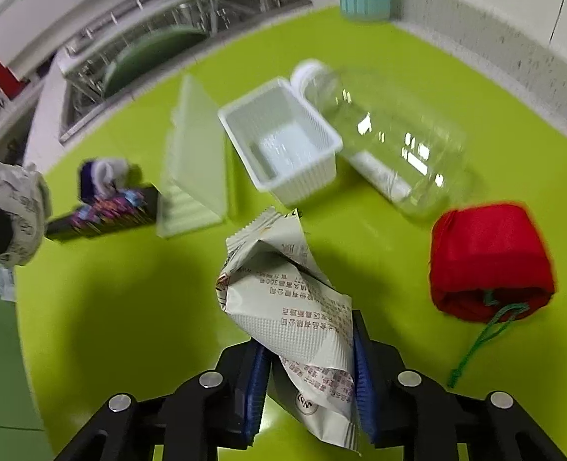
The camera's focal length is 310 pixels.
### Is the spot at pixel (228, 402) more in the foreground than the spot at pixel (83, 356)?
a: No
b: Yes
b: Yes

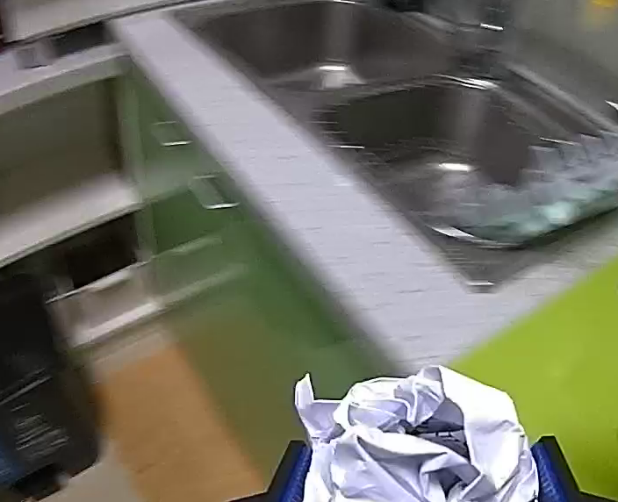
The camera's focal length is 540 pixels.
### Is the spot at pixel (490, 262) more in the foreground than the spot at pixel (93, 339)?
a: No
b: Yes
b: Yes

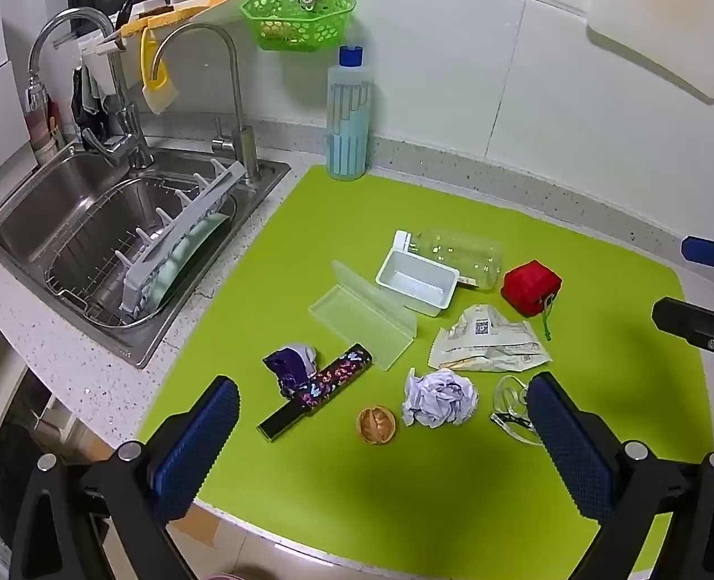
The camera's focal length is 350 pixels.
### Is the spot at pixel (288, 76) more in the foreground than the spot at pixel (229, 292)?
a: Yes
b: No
b: No

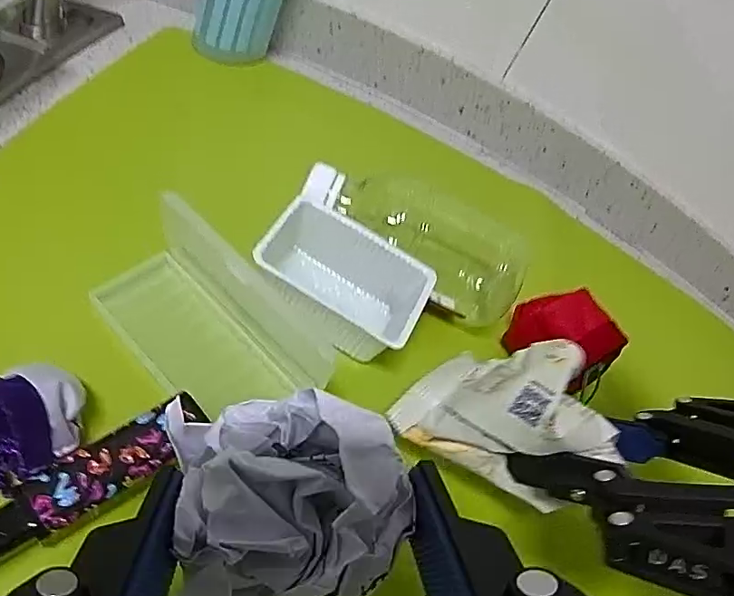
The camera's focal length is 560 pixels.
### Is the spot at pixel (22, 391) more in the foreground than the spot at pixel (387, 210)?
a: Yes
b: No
a: Yes

